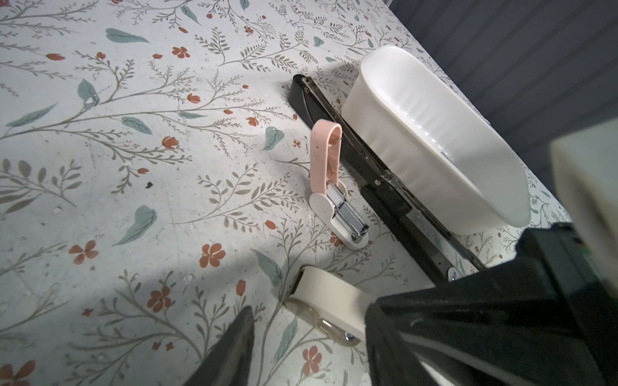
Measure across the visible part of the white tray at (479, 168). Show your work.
True size: about 21.8 cm
Edges: (359, 67), (517, 226)
Apparent size = sqrt((517 - 359)^2 + (226 - 67)^2) = 224 px
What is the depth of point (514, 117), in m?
0.533
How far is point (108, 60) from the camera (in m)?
0.186
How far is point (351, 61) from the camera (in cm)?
37.1
